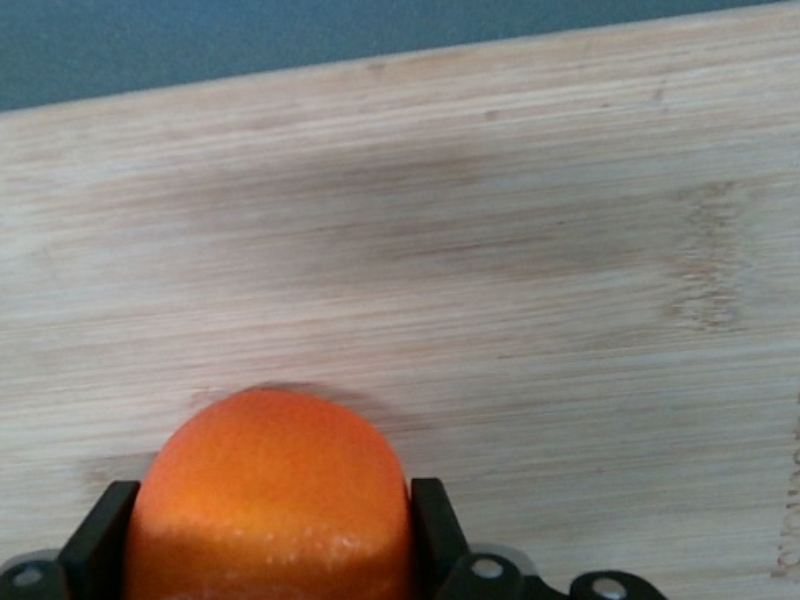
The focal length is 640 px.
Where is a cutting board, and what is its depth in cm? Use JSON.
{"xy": [548, 253], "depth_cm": 14.7}
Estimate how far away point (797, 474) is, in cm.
16.7
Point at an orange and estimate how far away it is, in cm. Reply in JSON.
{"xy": [271, 558], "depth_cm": 11.8}
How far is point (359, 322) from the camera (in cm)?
15.5
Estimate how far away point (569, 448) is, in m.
0.17
